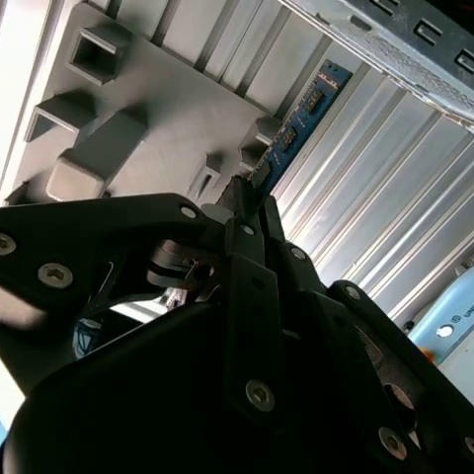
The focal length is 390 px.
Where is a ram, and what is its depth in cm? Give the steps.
Location: (302, 118)
Endpoints: (258, 190), (339, 66)
Span in pixels = sqrt((339 - 258)^2 + (190 - 66)^2) = 148 px
Physical span ≈ 5.5 cm
Depth = focal length * physical span / span in pixels = 390 * 5.5 / 148 = 14.5 cm
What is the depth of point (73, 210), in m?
0.10
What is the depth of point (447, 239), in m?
0.40
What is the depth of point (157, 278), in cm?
11.2
